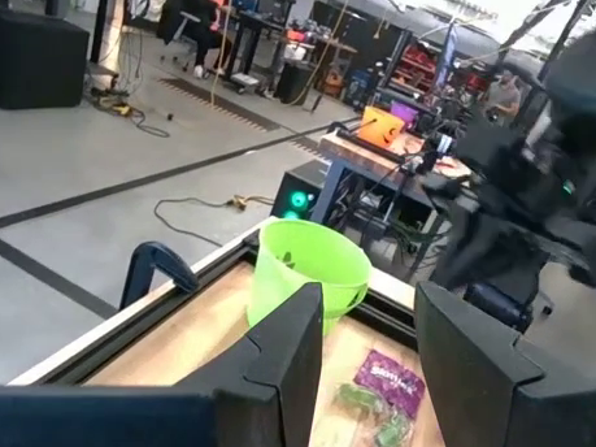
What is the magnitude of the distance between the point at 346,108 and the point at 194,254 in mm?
3949

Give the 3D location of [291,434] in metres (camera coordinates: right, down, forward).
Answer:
(-0.001, 0.034, 0.067)

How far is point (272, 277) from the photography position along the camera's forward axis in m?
0.476

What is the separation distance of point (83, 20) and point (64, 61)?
102.6 centimetres

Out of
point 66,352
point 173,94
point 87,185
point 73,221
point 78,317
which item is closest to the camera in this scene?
point 66,352

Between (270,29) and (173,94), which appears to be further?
(270,29)

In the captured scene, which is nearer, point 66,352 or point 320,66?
point 66,352

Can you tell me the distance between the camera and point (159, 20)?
5.127 metres

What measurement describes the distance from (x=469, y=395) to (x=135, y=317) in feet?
1.476

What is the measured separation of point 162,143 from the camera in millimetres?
3445

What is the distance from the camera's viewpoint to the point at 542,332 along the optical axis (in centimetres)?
271.1

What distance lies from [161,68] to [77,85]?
221.5cm

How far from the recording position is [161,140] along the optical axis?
346.2 centimetres

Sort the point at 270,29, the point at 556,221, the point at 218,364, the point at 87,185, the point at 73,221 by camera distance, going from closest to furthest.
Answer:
the point at 218,364
the point at 556,221
the point at 73,221
the point at 87,185
the point at 270,29

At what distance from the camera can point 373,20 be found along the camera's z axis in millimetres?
4917

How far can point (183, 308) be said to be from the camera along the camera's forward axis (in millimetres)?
521

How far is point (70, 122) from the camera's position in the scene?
125.64 inches

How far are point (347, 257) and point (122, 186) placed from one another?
232.7 cm

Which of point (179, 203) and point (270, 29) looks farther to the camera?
point (270, 29)

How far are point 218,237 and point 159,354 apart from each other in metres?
2.023

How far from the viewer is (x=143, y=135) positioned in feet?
11.304

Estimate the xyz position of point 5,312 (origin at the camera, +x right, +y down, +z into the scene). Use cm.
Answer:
(-99.0, 30.4, 150.7)

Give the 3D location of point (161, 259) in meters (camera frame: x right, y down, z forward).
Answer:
(-0.167, 0.044, 0.533)
